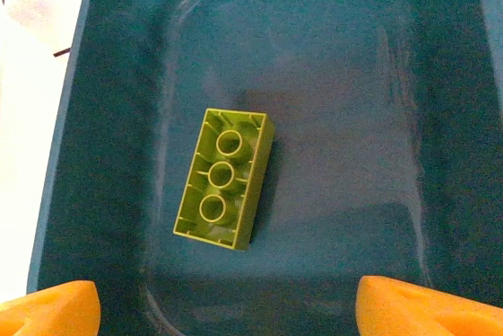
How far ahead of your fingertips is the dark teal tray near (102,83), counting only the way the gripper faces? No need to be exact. 11 centimetres
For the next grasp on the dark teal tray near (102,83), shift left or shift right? left
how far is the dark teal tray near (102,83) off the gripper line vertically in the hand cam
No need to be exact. up: 3 centimetres
